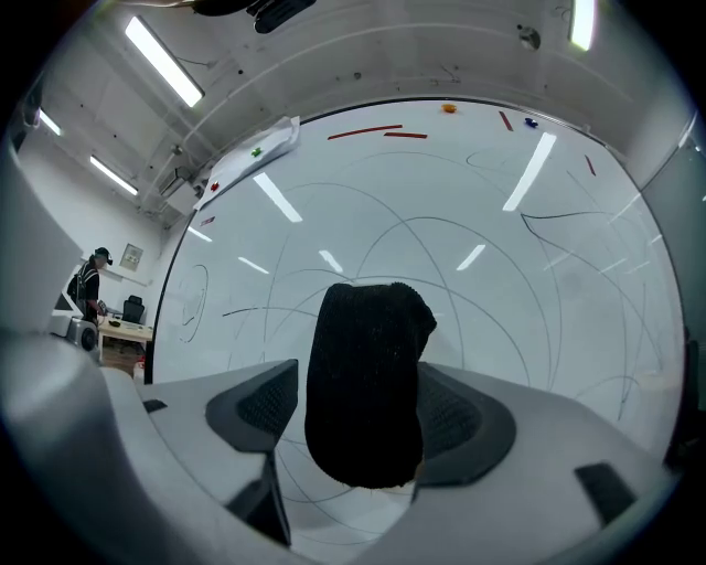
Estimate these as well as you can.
Would you say pixel (403, 267) lies more than 5.4 centimetres from where the camera is? Reply YES or NO.
YES

Please tell me the depth of pixel (444, 169) as seen from the camera. In centimetres, please.
15.8

Is it pixel (477, 163) or pixel (321, 350) that's farther from the camera?
pixel (477, 163)

Quick one: depth of pixel (258, 180) (centimetres)?
25.8

